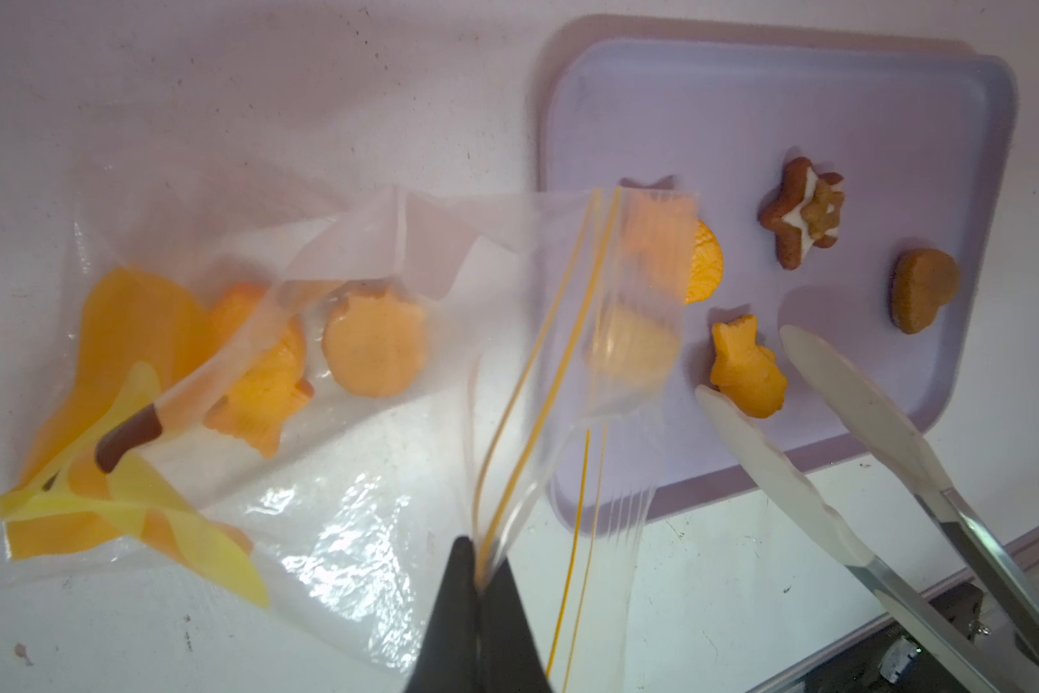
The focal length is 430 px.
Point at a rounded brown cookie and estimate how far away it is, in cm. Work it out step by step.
Position in the image: (923, 290)
Edges: (925, 247), (925, 329)
Size in pixels = 329 - 247 = 82 px
Real size ≈ 5.2 cm
Distance from the camera = focal length * real size / size in pixels = 430 * 5.2 / 82 = 27.3 cm
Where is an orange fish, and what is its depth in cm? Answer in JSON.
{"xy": [262, 383], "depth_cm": 15.4}
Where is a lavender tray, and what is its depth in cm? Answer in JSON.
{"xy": [787, 91], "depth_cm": 22.0}
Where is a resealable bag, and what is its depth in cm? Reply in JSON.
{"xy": [363, 476], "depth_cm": 19.0}
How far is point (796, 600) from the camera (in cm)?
32.3
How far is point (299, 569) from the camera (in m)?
0.19
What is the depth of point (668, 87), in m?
0.20
